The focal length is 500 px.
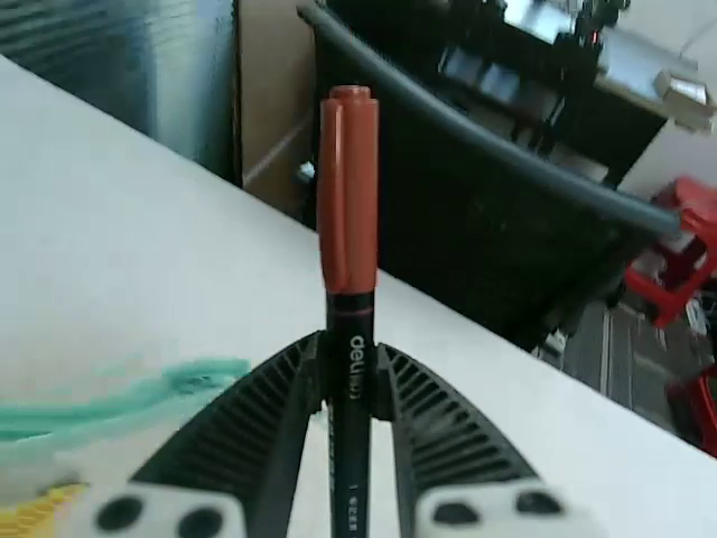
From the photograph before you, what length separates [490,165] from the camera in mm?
574

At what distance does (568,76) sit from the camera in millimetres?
1135

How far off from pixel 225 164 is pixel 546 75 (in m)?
0.87

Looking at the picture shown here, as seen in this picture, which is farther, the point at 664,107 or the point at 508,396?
the point at 664,107

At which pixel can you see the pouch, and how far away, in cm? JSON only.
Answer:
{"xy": [124, 405], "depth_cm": 39.6}

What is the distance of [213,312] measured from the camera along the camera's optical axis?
49.1 cm

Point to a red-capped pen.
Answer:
(348,202)

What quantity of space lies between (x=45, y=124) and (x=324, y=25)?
0.35 meters

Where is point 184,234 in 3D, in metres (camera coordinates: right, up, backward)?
(-0.200, 0.037, -0.545)

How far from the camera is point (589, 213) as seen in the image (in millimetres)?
557

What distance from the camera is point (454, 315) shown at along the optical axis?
587 millimetres

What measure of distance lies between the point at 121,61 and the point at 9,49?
23.4cm

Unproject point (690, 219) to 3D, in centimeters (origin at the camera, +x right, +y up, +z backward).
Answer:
(105.8, 16.6, -167.3)

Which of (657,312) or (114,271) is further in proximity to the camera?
(657,312)

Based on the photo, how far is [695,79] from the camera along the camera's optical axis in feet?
5.28

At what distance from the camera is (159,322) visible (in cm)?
46.7

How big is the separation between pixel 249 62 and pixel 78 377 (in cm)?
91.4

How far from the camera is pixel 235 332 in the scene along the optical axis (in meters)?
0.48

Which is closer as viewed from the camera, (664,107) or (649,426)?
(649,426)

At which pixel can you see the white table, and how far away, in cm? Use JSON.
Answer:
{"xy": [113, 214], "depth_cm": 53.5}
